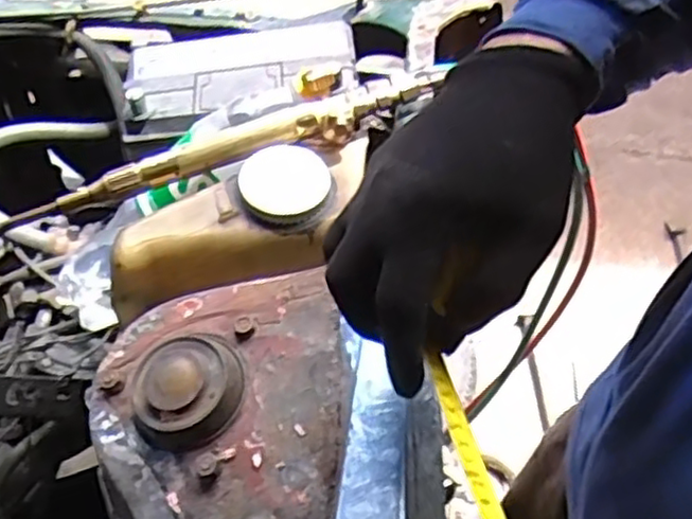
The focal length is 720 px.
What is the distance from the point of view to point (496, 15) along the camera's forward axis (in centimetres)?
78.4

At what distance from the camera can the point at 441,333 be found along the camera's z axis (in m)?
0.37

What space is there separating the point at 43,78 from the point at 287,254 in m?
0.54

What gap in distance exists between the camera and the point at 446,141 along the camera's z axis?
33.9cm

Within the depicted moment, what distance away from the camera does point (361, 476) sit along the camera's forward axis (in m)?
0.42

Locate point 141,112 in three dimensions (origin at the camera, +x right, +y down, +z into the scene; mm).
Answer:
(-199, -143, 707)

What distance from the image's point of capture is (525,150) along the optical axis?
333mm

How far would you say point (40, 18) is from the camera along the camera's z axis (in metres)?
0.85

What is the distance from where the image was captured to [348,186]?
0.60 m

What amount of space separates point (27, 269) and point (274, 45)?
363mm

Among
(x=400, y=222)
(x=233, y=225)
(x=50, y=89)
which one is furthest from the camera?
(x=50, y=89)

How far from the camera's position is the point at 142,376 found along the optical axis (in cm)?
48.3

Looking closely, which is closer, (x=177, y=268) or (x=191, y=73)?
(x=177, y=268)

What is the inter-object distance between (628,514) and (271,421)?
0.22 metres

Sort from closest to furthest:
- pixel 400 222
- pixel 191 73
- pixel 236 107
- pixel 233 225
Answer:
1. pixel 400 222
2. pixel 233 225
3. pixel 236 107
4. pixel 191 73

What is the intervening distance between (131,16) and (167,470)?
577 millimetres

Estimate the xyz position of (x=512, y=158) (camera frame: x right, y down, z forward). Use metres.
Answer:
(0.077, -0.047, 0.331)

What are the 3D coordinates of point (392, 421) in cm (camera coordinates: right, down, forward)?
(2.8, 9.7, 43.3)

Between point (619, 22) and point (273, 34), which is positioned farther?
point (273, 34)

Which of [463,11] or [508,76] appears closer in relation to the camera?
[508,76]

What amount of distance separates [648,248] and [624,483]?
1629mm

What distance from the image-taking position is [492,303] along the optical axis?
0.35m

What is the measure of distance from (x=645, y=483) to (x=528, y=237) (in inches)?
5.67
